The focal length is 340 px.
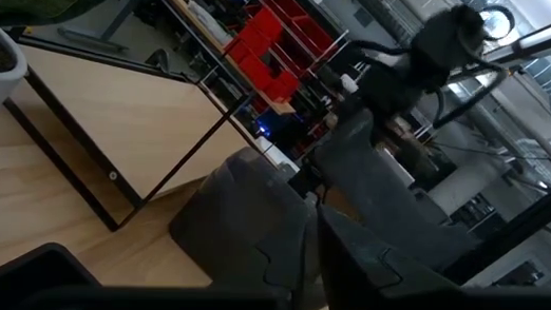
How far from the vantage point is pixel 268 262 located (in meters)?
0.067

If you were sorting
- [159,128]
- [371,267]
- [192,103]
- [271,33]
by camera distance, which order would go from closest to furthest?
[371,267] → [159,128] → [192,103] → [271,33]

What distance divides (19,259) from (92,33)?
345.6cm

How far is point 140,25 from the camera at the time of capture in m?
3.609

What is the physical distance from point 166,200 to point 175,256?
0.090m

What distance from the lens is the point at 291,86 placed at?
2.621 m

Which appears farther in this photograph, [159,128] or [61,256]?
[159,128]

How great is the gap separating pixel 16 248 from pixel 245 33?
244.4 centimetres

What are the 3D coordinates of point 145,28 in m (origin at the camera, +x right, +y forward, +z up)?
(-1.358, 3.609, 1.314)

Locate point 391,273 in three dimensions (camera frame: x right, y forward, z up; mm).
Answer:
(21, 62, -22)

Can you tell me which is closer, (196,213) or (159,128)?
(196,213)

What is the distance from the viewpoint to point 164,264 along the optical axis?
0.356m

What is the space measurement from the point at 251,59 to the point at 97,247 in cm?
238.0

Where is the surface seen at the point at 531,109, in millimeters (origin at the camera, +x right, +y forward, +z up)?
(2589, 3372, 465)

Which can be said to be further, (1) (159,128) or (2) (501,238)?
(2) (501,238)

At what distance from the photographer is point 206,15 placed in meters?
2.771

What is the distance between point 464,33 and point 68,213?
453 millimetres

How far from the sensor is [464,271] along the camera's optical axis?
0.730m

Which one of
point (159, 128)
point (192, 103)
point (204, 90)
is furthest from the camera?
point (204, 90)

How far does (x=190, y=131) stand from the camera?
0.547 metres

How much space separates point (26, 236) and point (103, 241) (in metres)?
0.064

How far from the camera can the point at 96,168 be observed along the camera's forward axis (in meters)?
0.380

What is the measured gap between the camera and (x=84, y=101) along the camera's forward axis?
36.7 cm
